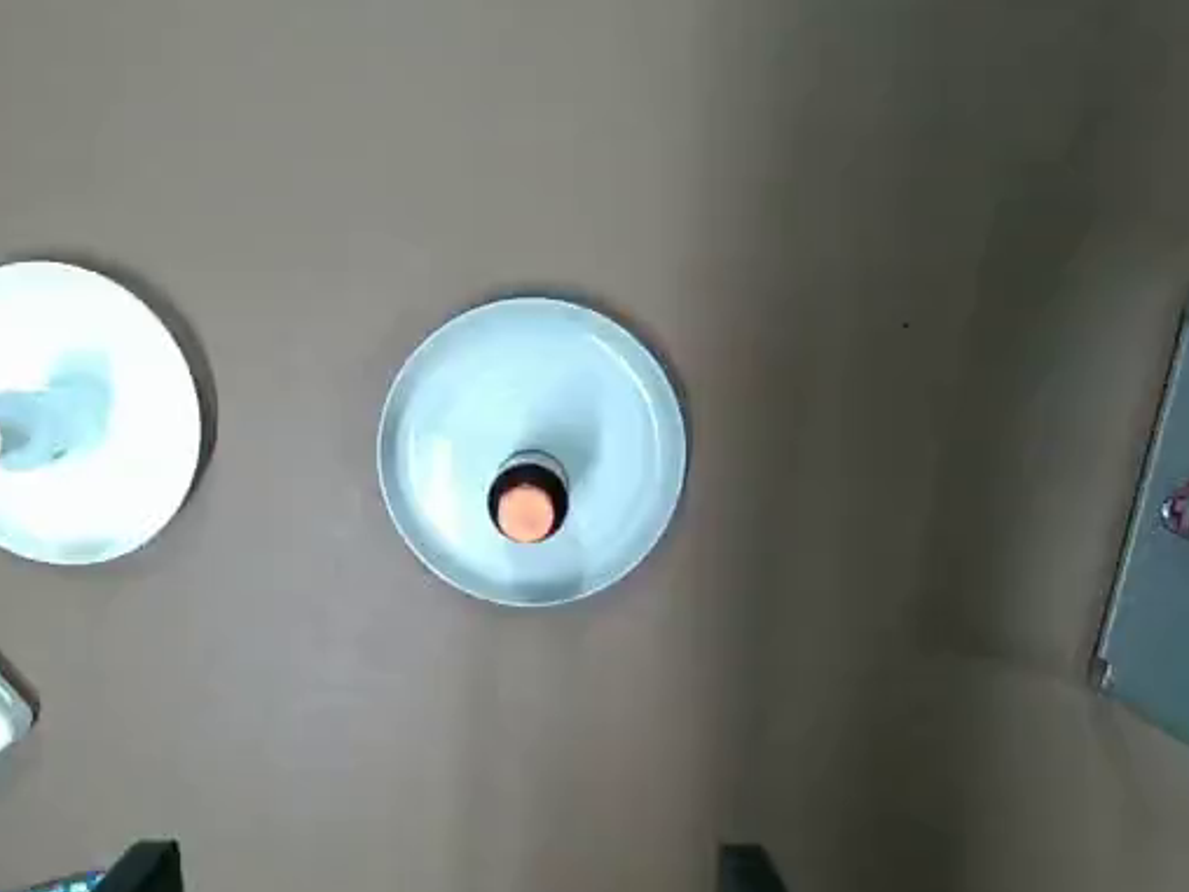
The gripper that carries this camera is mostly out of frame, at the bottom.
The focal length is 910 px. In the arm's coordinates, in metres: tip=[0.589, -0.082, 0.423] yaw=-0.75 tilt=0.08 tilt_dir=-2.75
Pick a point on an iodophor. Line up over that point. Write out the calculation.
Iodophor: pixel (530, 499)
Going straight down, the gripper lands at: (518, 538)
Gap right in the image ≈ 0.007 m
Gap up in the image ≈ 0.020 m
Image right, in the arm's axes = (cos(yaw), sin(yaw)) = (cos(-0.75), sin(-0.75)) = (0.732, -0.682)
Image up, in the arm's axes = (-sin(yaw), cos(yaw)) = (0.682, 0.732)
Move = gap right × image right + gap up × image up = 0.007 × (0.732, -0.682) + 0.020 × (0.682, 0.732) = (0.019, 0.010) m
New position = tip + move = (0.589, -0.082) + (0.019, 0.010) = (0.608, -0.072) m
Length of the move = √(0.019² + 0.010²) = 0.021 m
Lined up before moving (within 0.02 m)? 0.021 ≥ 0.02, so no
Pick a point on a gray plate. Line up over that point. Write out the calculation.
Gray plate: pixel (619, 378)
Going straight down, the gripper lands at: (518, 538)
Gap right in the image ≈ 0.059 m
Gap up in the image ≈ 0.081 m
Image right, in the arm's axes = (cos(yaw), sin(yaw)) = (cos(-0.75), sin(-0.75)) = (0.732, -0.682)
Image up, in the arm's axes = (-sin(yaw), cos(yaw)) = (0.682, 0.732)
Move = gap right × image right + gap up × image up = 0.059 × (0.732, -0.682) + 0.081 × (0.682, 0.732) = (0.098, 0.019) m
New position = tip + move = (0.589, -0.082) + (0.098, 0.019) = (0.687, -0.063) m
Length of the move = √(0.098² + 0.019²) = 0.100 m
Lined up before moving (within 0.02 m)? 0.100 ≥ 0.02, so no
